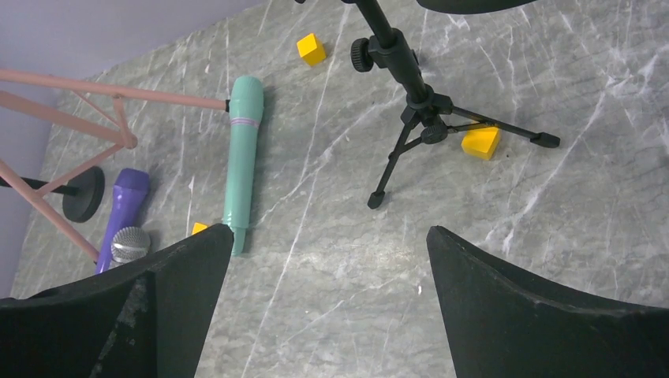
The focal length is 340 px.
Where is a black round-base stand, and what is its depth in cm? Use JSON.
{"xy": [80, 204], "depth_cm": 62.2}
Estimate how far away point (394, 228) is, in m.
0.354
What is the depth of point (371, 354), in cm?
33.6
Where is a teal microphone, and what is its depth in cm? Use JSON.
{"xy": [244, 105], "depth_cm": 44.5}
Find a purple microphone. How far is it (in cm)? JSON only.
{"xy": [131, 185], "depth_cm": 52.8}
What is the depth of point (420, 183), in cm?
35.3
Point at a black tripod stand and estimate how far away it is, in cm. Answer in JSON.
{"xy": [384, 50], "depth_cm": 21.2}
